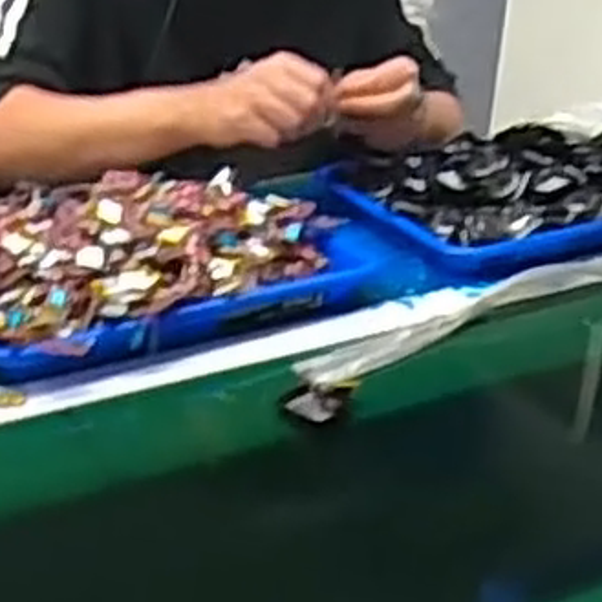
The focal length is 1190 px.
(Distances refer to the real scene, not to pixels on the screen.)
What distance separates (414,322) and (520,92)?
1610 millimetres

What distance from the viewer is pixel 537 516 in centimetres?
230.0

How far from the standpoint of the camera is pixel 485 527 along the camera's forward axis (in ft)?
7.460

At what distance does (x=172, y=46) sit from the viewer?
3.906ft

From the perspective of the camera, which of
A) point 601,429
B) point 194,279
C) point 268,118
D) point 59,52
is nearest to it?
point 194,279

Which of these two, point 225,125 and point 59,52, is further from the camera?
point 59,52

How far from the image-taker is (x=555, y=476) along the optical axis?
2.325 m

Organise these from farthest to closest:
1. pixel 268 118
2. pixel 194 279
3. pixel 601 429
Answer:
1. pixel 601 429
2. pixel 268 118
3. pixel 194 279

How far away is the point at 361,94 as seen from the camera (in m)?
1.053

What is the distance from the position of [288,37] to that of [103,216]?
0.462 metres

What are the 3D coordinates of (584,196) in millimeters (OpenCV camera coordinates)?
(244, -88, 1068)

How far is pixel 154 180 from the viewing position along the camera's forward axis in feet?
3.230

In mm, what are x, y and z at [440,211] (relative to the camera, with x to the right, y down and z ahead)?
(118, -75, 1049)

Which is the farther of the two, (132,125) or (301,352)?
(132,125)

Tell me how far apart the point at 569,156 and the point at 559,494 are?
1312 mm

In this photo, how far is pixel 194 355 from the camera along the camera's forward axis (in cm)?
84.1

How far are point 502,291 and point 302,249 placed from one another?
0.160 meters

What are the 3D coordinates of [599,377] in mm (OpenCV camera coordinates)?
(585, 154, 2381)

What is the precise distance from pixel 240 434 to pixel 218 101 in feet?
1.037

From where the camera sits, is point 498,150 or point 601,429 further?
point 601,429

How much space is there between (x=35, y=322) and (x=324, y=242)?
25.9 cm

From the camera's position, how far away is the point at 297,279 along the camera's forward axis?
36.25 inches

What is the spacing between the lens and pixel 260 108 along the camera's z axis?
994mm
